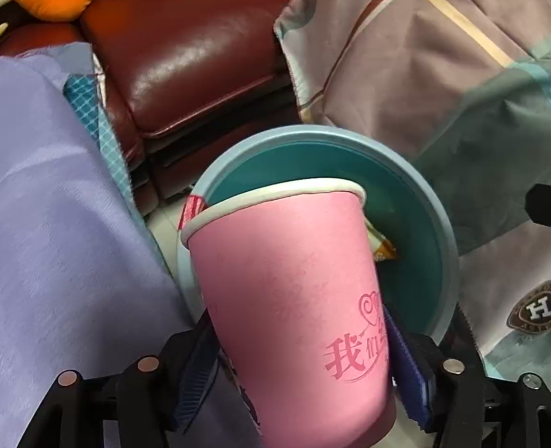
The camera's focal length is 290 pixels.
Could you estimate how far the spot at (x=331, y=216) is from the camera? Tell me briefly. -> The depth of the spot at (x=331, y=216) is 8.3 centimeters.
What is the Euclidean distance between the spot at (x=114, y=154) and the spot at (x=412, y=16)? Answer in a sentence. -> In the real scene, the spot at (x=114, y=154) and the spot at (x=412, y=16) are separated by 34.6 centimeters, point to point.
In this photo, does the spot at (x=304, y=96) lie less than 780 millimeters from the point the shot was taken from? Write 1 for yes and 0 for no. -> 1
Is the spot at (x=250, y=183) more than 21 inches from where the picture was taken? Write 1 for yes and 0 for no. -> 0
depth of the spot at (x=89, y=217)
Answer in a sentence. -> Relative to the camera, the spot at (x=89, y=217) sits at a depth of 15.0 centimeters.
